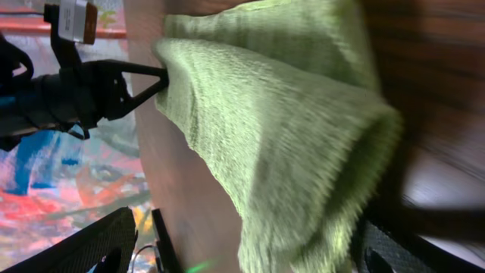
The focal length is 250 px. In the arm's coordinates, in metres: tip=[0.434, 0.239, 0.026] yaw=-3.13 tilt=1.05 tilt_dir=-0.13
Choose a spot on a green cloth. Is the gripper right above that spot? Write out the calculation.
Green cloth: at (273, 103)
Spot straight below the gripper: (240, 225)
Gap right in the image ≈ 0.001 m
Gap up in the image ≈ 0.046 m
Image right, in the arm's axes = (cos(yaw), sin(yaw)) = (cos(-3.13), sin(-3.13)) = (-1.000, -0.012)
Image up, in the arm's axes = (-sin(yaw), cos(yaw)) = (0.012, -1.000)
Move = gap right × image right + gap up × image up = 0.001 × (-1.000, -0.012) + 0.046 × (0.012, -1.000) = (0.000, -0.046) m
Goal = tip + move = (0.434, 0.239) + (0.000, -0.046) = (0.434, 0.193) m
Length of the move = √(0.000² + (-0.046)²) = 0.046 m
Lined up (within 0.02 m)? 0.046 ≥ 0.02, so no
